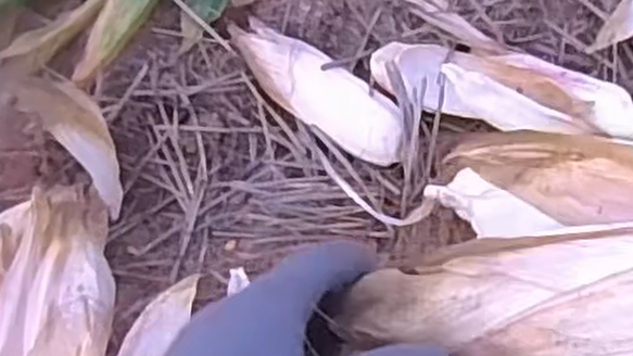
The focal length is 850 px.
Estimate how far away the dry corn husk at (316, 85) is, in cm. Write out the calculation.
Edge pixels: (227, 28), (403, 147)
Actual size ≈ 20.9 cm
Size in the image = √((403 - 227)² + (147 - 28)²) = 212 px
Depth = focal length · actual size / size in the image = 850 · 20.9 / 212 = 83.8 cm
